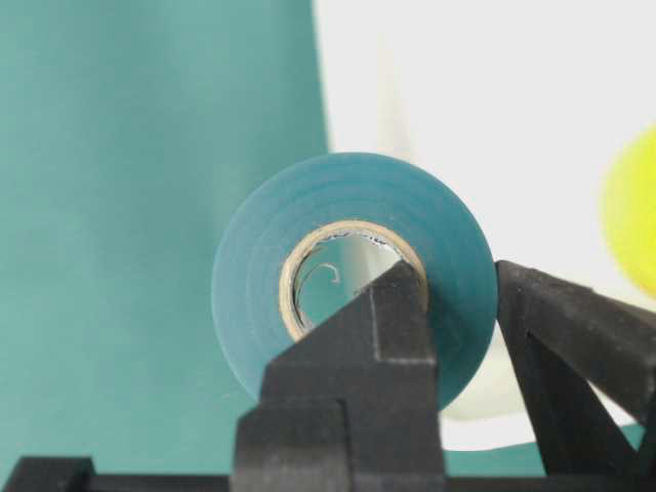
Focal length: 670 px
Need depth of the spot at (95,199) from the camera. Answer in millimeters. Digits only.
240

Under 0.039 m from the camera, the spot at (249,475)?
No.

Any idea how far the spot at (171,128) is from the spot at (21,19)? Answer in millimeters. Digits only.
71

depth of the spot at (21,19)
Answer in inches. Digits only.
9.8

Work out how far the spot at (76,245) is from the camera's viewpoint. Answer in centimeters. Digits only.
23.7

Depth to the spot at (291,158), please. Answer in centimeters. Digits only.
24.7

